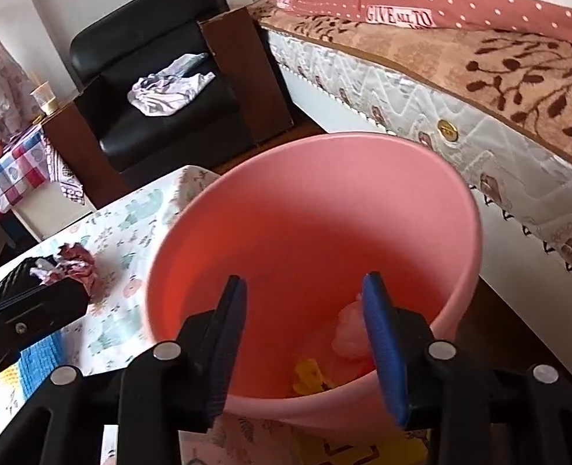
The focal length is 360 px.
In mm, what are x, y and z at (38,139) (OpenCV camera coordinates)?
(-998, -337, 1152)

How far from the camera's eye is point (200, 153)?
1.342 metres

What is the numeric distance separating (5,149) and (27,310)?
1.717 metres

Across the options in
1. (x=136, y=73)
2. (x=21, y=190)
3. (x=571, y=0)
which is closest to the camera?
(x=571, y=0)

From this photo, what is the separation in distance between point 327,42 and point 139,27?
4.083 feet

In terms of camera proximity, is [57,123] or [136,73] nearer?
[57,123]

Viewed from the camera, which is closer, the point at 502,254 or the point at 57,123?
the point at 502,254

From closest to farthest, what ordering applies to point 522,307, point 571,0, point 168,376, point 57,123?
1. point 168,376
2. point 571,0
3. point 522,307
4. point 57,123

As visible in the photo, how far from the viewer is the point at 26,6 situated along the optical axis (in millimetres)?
1219

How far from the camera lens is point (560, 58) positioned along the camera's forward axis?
270 mm

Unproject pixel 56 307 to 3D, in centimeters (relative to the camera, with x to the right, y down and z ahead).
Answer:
(-9.8, 3.5, 13.0)

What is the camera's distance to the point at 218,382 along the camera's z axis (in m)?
0.084

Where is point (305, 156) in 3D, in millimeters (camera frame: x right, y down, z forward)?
(17, -64, 301)

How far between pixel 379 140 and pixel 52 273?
1.053 ft

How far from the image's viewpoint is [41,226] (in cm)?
141.2

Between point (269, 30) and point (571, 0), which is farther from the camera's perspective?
point (269, 30)

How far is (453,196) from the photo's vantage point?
8.05 inches

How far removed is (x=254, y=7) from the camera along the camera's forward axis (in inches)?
51.71

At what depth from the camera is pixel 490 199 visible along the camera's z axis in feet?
1.458

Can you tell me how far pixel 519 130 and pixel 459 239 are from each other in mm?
211

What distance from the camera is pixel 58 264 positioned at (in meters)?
0.318

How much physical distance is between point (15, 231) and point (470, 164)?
7.686 feet

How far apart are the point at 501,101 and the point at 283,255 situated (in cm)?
28.1
